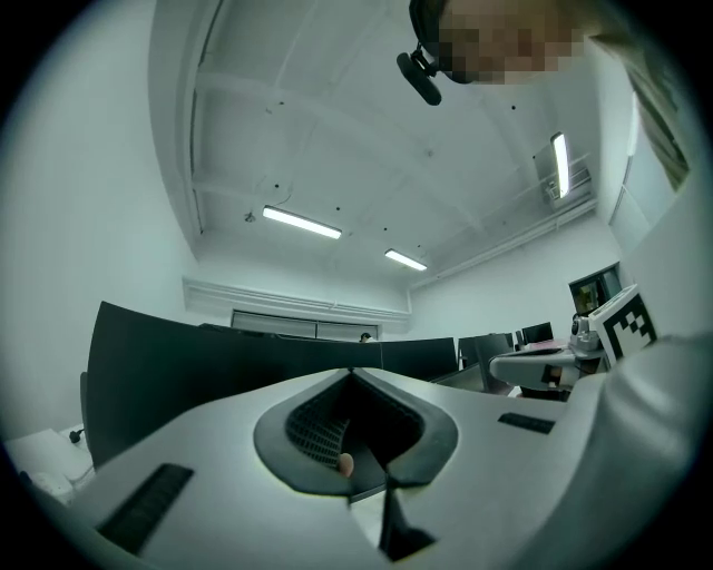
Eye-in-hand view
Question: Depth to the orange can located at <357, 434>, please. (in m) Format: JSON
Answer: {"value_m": null}

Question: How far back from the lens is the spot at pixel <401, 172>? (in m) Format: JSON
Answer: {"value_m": 2.17}

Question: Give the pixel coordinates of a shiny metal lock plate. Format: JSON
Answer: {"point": null}

